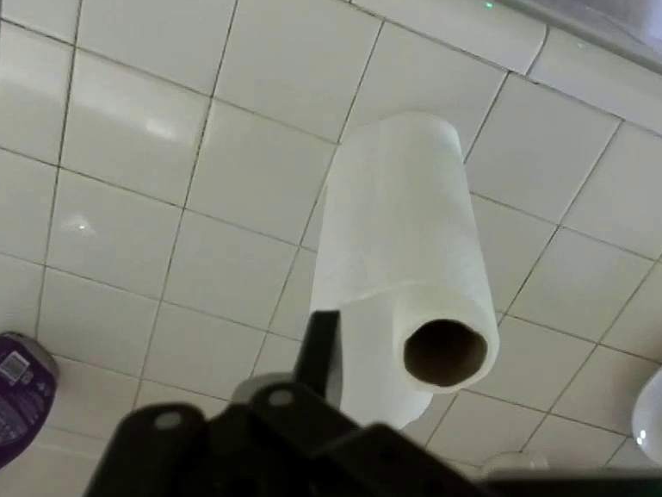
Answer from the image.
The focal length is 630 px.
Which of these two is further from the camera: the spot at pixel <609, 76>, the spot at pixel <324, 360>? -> The spot at pixel <609, 76>.
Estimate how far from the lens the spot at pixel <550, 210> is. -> Roughly 574 millimeters.
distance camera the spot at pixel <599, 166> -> Roughly 546 millimeters.
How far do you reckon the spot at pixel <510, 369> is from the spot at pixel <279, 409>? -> Roughly 612 millimeters.
